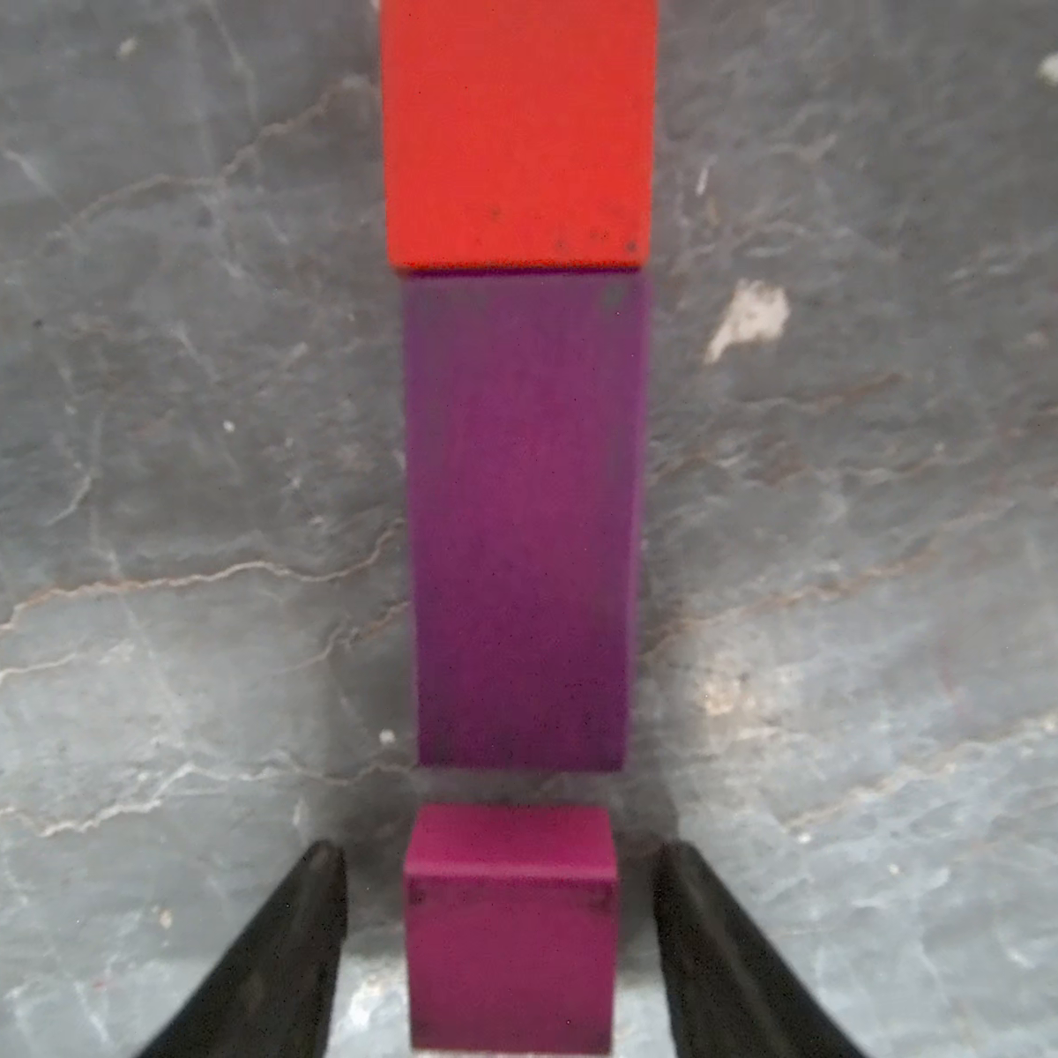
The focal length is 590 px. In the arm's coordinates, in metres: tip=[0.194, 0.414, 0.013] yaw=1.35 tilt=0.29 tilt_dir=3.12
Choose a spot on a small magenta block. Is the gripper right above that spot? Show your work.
Small magenta block: at (510, 926)
Spot straight below the gripper: (519, 868)
Gap right in the image ~ 0.000 m
Gap up in the image ~ 0.003 m
Image right, in the arm's axes = (cos(yaw), sin(yaw)) = (cos(1.35), sin(1.35)) = (0.219, 0.976)
Image up, in the arm's axes = (-sin(yaw), cos(yaw)) = (-0.976, 0.219)
Move = gap right * image right + gap up * image up = 0.000 * (0.219, 0.976) + 0.003 * (-0.976, 0.219) = (-0.003, 0.001) m
Target = tip + move = (0.194, 0.414) + (-0.003, 0.001) = (0.191, 0.415) m
Length of the move = sqrt((-0.003)**2 + 0.001**2) = 0.003 m
Lined up (within 0.02 m)? 0.003 < 0.02, so yes
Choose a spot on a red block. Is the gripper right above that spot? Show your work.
Red block: at (517, 127)
Spot straight below the gripper: (519, 868)
Gap right in the image ~ 0.000 m
Gap up in the image ~ 0.094 m
Image right, in the arm's axes = (cos(yaw), sin(yaw)) = (cos(1.35), sin(1.35)) = (0.219, 0.976)
Image up, in the arm's axes = (-sin(yaw), cos(yaw)) = (-0.976, 0.219)
Move = gap right * image right + gap up * image up = 0.000 * (0.219, 0.976) + 0.094 * (-0.976, 0.219) = (-0.092, 0.021) m
Target = tip + move = (0.194, 0.414) + (-0.092, 0.021) = (0.102, 0.435) m
Length of the move = sqrt((-0.092)**2 + 0.021**2) = 0.094 m
Lined up (within 0.02 m)? 0.094 >= 0.02, so no
